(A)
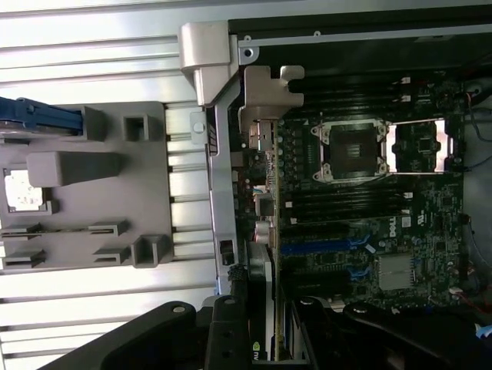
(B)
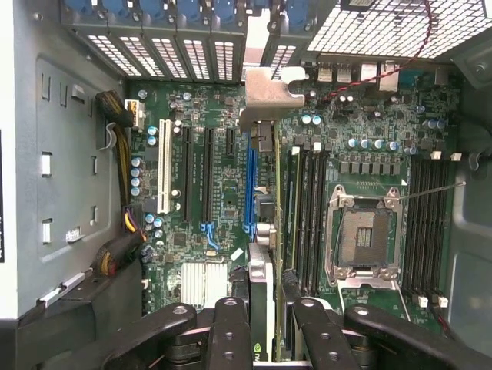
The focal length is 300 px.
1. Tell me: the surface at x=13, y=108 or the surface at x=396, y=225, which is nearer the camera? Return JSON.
{"result": "surface at x=13, y=108"}
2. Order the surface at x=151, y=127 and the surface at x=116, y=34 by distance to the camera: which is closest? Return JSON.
{"result": "surface at x=116, y=34"}
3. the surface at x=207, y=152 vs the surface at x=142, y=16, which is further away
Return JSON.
{"result": "surface at x=207, y=152"}
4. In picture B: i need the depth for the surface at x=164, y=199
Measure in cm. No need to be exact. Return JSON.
{"result_cm": 28}
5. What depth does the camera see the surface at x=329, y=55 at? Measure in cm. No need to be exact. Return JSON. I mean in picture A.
{"result_cm": 26}
